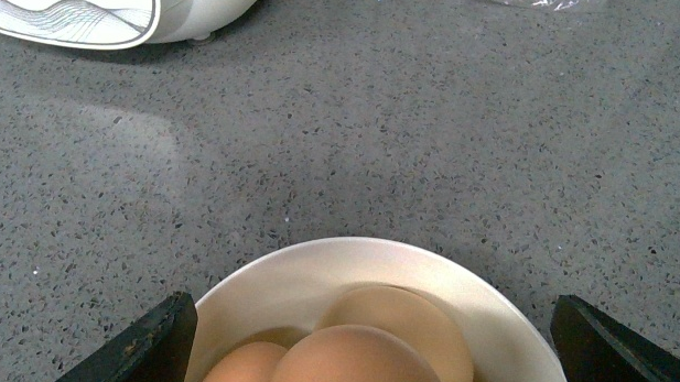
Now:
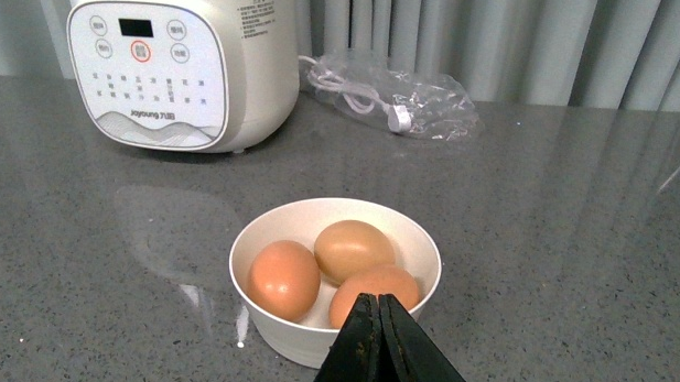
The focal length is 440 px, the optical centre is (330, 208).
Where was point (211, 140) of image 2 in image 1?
[138, 33]
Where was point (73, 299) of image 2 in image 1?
out of view
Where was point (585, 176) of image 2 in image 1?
out of view
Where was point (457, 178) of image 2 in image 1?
[576, 103]
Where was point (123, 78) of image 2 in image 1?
out of view
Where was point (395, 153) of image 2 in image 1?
[466, 39]
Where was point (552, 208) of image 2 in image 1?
out of view
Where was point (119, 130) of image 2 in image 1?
out of view
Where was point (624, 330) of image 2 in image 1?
out of view
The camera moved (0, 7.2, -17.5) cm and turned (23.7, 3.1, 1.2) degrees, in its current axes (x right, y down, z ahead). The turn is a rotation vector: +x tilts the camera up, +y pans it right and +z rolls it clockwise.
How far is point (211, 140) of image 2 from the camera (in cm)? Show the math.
Same point in image 1: (138, 33)
Lens distortion: small
Without the rotation = (138, 33) rotated by (-23.7, -3.1, -1.2) degrees = (122, 226)
Parallax in x = 122 - 211 = -89 px
Pixels from centre = 122 - 330 = -208 px
Depth = (focal length * move right - pixels from centre * move ahead) / parallax = (440 * 0 - (-208) * (-17.5)) / (-89) = (0 - 3640) / (-89) = -3640 / (-89) = 40.9 cm
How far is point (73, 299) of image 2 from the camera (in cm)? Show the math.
Same point in image 1: out of view, so can't triangulate
Depth by eye: about 27.8 cm
